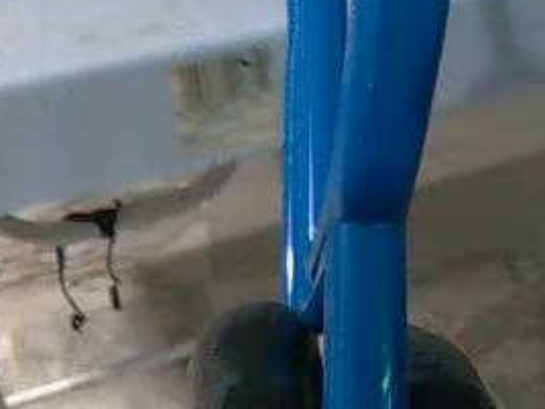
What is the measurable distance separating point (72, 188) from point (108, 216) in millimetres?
512

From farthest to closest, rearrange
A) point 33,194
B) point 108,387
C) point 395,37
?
point 108,387 → point 33,194 → point 395,37

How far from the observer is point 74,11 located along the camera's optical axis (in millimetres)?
269

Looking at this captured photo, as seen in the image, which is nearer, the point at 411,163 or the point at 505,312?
the point at 411,163

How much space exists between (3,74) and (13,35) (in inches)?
0.91

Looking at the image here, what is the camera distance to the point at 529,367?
43.64 inches

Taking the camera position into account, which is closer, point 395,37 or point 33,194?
point 395,37

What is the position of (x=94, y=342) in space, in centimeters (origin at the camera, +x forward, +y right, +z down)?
(122.1, -26.7, 20.8)

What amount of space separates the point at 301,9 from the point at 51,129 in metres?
0.130

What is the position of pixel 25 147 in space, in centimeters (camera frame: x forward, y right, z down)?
(24.3, -7.2, -1.6)

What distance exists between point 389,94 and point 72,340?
48.03 inches

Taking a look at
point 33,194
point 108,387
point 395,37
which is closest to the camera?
point 395,37

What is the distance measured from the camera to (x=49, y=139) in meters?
0.244

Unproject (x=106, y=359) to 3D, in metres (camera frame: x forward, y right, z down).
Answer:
(1.190, -0.243, 0.227)

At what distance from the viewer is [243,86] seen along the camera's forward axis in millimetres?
257

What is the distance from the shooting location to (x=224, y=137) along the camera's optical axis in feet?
0.863

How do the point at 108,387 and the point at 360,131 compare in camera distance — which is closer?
the point at 360,131

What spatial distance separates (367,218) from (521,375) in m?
1.106

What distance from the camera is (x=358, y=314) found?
66 mm

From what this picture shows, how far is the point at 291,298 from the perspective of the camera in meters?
0.108

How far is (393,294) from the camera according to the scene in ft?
0.219

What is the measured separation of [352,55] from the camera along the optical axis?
0.065 meters
